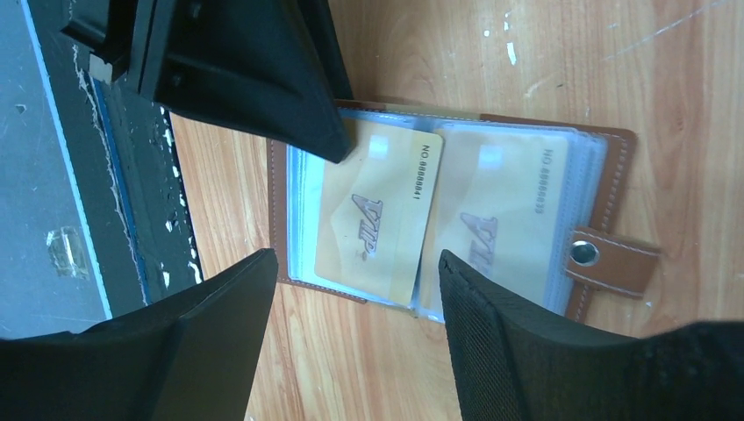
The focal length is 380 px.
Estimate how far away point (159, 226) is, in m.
0.275
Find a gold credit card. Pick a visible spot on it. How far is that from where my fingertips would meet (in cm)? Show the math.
Where the fingertips would meet: pixel (353, 258), depth: about 14.9 cm
Gold credit card: pixel (378, 186), depth: about 17.4 cm
Ahead = object depth - fingertip depth = 17.4 - 14.9 = 2.5 cm
Right of the fingertips: about 1.0 cm
Down from the fingertips: about -3.0 cm
Straight-line distance = sqrt(ahead^2 + right^2 + down^2) = sqrt(2.5^2 + 1.0^2 + (-3.0)^2) = 4.0 cm
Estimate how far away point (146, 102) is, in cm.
25.3
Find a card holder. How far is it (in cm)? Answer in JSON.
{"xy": [595, 188], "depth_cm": 14.5}
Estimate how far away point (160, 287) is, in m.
0.289
